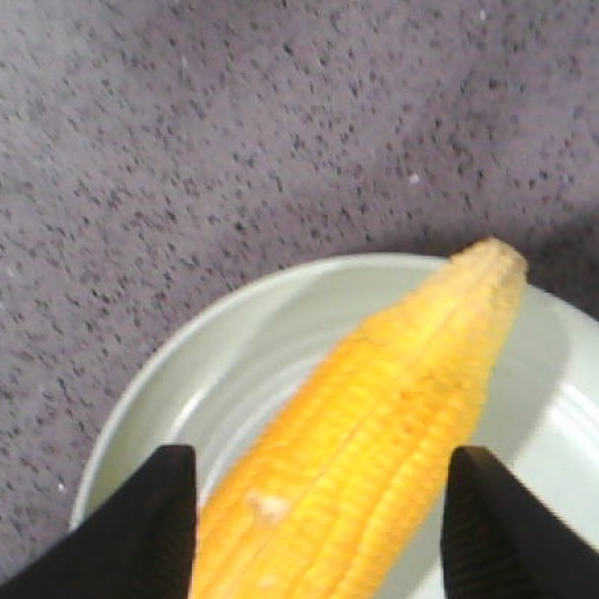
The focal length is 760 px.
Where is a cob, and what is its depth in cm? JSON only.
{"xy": [310, 520], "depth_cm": 17.6}
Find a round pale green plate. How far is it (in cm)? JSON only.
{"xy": [593, 429], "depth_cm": 19.8}
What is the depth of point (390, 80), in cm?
23.8
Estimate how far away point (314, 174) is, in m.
0.243
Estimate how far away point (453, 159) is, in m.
0.229
